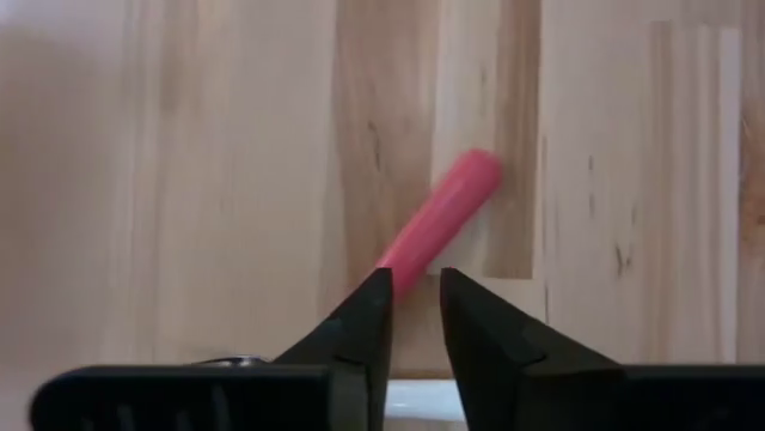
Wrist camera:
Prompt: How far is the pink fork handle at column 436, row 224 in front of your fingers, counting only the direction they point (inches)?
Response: 1.7 inches.

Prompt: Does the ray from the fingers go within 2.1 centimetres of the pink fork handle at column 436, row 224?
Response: Yep.

